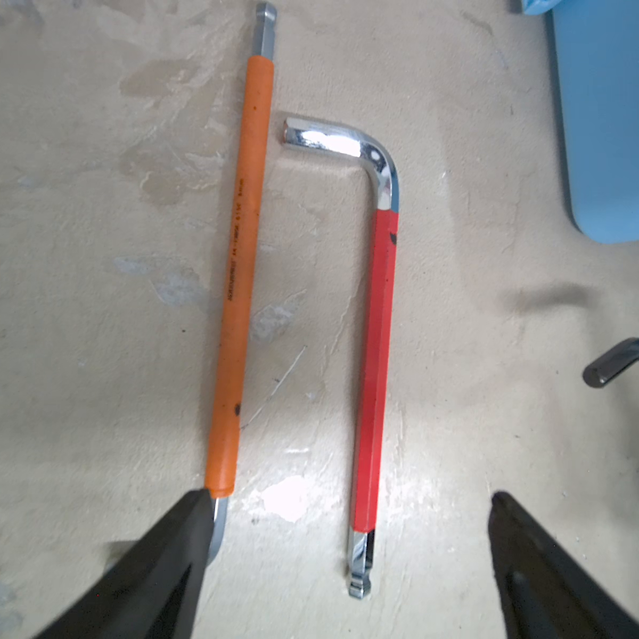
Query: If x-coordinates increased from the right edge toward the left edge, would the red-sleeved chrome hex key @ 373,360 have a higher x-coordinate than the orange-sleeved chrome hex key @ 241,277?
Result: no
Query: If the orange-sleeved chrome hex key @ 241,277 stays put and the red-sleeved chrome hex key @ 373,360 is nudged sideways toward it, is the red-sleeved chrome hex key @ 373,360 nudged left or right?
Result: left
